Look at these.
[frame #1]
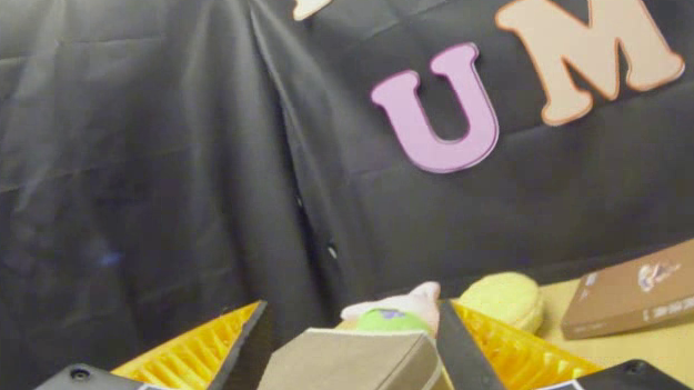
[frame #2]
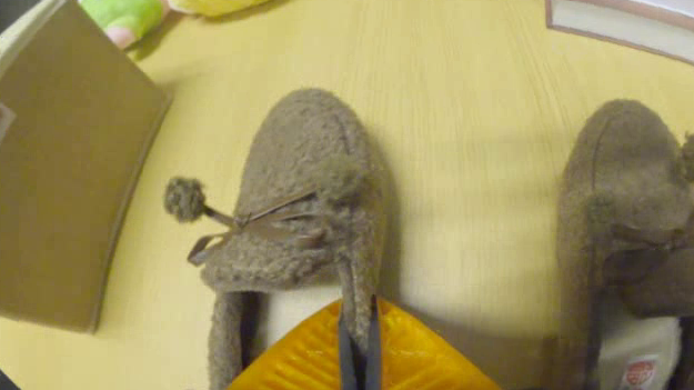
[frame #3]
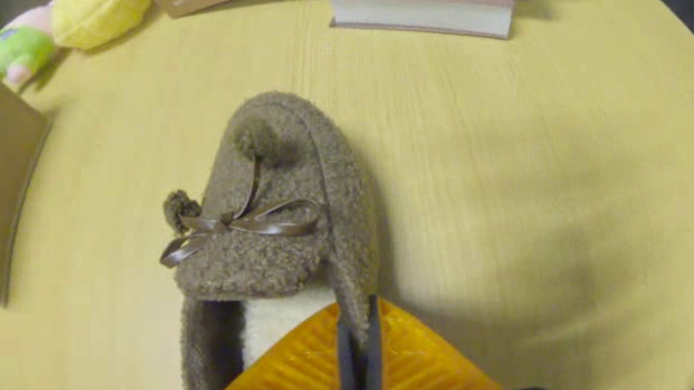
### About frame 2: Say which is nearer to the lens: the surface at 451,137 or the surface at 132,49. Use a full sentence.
Of the surface at 451,137 and the surface at 132,49, the lower depth value goes to the surface at 451,137.

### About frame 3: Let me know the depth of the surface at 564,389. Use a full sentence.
In camera coordinates, the surface at 564,389 has a depth of 16.6 centimeters.

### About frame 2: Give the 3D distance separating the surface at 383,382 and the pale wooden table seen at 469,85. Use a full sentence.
Measured point to point, the surface at 383,382 and the pale wooden table seen at 469,85 are 23.8 centimeters apart.

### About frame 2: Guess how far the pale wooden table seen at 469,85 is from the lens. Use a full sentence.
Along the camera's viewing axis, the pale wooden table seen at 469,85 is 25.2 centimeters out.

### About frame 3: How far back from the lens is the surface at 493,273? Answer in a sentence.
The distance between the camera and the surface at 493,273 comes out to 20.7 centimeters.

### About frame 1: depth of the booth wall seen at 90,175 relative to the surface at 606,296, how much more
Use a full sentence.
The booth wall seen at 90,175 is more remote from the camera than the surface at 606,296 by 32.0 centimeters.

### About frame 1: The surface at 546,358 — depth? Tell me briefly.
The camera depth at the surface at 546,358 is 9.5 centimeters.

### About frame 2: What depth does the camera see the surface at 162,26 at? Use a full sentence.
The range from the camera to the surface at 162,26 is 42.7 centimeters.

